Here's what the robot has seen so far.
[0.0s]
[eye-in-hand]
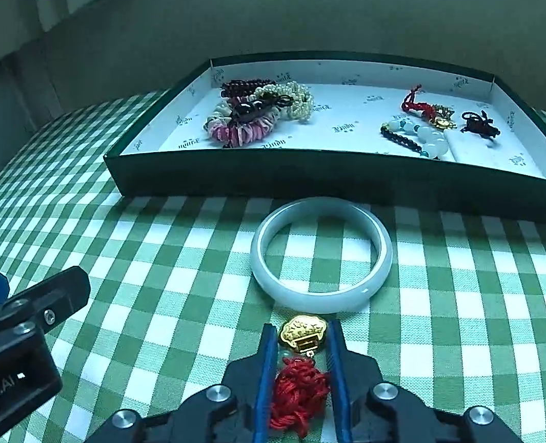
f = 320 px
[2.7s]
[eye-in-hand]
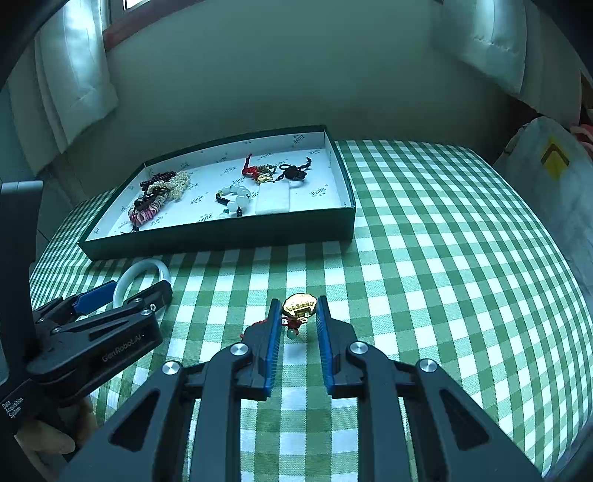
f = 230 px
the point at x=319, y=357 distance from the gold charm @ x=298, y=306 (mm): 35
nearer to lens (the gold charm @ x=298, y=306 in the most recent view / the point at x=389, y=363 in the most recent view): point at x=389, y=363 in the most recent view
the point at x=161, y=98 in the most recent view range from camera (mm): 372
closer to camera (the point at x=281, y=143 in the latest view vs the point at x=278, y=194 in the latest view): point at x=278, y=194 in the latest view
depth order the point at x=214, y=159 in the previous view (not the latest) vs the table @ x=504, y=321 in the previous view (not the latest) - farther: point at x=214, y=159 in the previous view (not the latest)
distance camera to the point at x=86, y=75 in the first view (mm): 541
